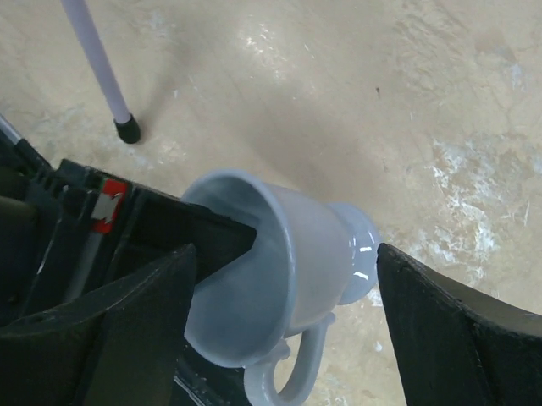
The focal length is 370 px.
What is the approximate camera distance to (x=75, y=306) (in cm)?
8.6

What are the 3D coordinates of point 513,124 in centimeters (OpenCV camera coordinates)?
(19.3, -6.2, 28.2)

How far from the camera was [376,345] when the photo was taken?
0.329m

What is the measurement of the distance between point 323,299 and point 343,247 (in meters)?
0.032

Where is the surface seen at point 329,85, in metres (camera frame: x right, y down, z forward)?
(0.050, -0.099, 0.309)

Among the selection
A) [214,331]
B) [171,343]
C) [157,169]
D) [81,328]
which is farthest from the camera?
[157,169]

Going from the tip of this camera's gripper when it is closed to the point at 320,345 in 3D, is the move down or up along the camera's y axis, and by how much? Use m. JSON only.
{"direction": "down", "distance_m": 0.044}

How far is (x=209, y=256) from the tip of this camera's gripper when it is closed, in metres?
0.055

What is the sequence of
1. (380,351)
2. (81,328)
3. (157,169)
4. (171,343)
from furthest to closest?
(157,169)
(380,351)
(171,343)
(81,328)

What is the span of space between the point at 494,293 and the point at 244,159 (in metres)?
0.246

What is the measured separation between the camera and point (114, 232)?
0.463ft

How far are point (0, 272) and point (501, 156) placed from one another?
325 mm

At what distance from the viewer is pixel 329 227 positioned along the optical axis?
0.182 m

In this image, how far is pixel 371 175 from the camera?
31.1 centimetres

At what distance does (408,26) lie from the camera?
0.950 feet

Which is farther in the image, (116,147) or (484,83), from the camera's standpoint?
(116,147)

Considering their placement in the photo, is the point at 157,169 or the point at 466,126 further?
the point at 157,169

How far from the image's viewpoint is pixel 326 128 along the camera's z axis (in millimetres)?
314

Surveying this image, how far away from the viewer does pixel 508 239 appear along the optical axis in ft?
0.961

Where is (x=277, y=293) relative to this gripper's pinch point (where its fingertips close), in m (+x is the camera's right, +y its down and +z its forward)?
(-0.001, 0.022, 0.056)

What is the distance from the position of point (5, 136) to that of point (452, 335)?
1.458ft

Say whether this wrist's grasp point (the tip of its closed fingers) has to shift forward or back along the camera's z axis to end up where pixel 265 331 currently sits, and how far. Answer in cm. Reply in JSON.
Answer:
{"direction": "forward", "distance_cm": 3.3}

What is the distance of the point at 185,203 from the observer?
173mm

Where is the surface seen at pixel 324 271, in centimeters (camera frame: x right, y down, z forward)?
(2.5, 3.2, 16.9)

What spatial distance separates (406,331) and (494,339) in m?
0.050

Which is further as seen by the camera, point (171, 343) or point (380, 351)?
point (380, 351)

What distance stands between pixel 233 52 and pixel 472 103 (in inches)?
8.05
